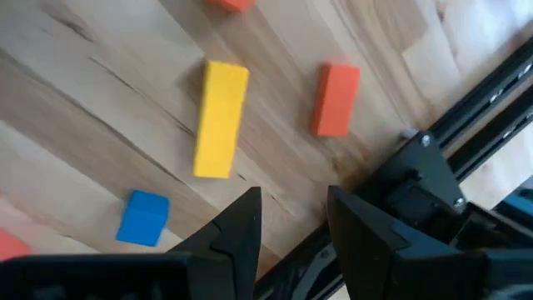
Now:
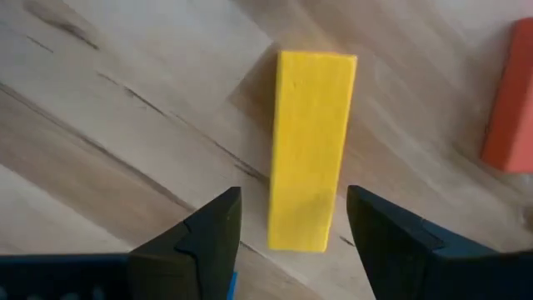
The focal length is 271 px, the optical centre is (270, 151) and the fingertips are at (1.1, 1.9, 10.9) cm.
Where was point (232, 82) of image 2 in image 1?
[178, 73]
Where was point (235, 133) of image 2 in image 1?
[177, 105]
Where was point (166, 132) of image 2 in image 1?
[132, 100]
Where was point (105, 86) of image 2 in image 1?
[93, 66]
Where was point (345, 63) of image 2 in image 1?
[241, 72]
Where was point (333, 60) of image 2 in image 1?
[236, 69]
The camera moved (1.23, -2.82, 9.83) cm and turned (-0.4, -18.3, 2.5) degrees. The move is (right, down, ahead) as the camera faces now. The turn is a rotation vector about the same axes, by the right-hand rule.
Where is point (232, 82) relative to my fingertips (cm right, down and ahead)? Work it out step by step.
In image 1: (178, 73)
Lens distortion: small, but the point shifts too little to triangulate reliably
Depth ≈ 12.0 cm
Right of the camera = (x − centre x) × depth / focal length = (232 − 270) × 12.0 / 271 = -1.7 cm
Down from the camera = (y − centre y) × depth / focal length = (82 − 151) × 12.0 / 271 = -3.1 cm
Offset = (right, down, depth) − fingertips = (-1.7, -3.1, 12.0) − (1.1, 1.9, 10.9) = (-2.8, -5.0, 1.1) cm
Between the fingers? no
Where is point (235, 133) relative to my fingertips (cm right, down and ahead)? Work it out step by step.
In image 1: (177, 105)
Lens distortion: small
With the camera's turn undone = (177, 105) rotated by (0.4, 18.3, -2.5) degrees = (265, 108)
Shift in x = 265 − 235 = 30 px
Pixels from centre = 265 − 270 = -5 px
Depth = (focal length × move right − pixels from centre × move ahead) / shift = (271 × 1.23 − (-5) × 9.83) / 30 = (333.33 − (-49.15)) / 30 = 382.48 / 30 = 12.7 cm
Right of the camera = (x − centre x) × depth / focal length = (235 − 270) × 12.7 / 271 = -1.6 cm
Down from the camera = (y − centre y) × depth / focal length = (133 − 151) × 12.7 / 271 = -0.8 cm
Offset = (right, down, depth) − fingertips = (-1.6, -0.8, 12.7) − (1.1, 1.9, 10.9) = (-2.7, -2.7, 1.8) cm
Between the fingers? no
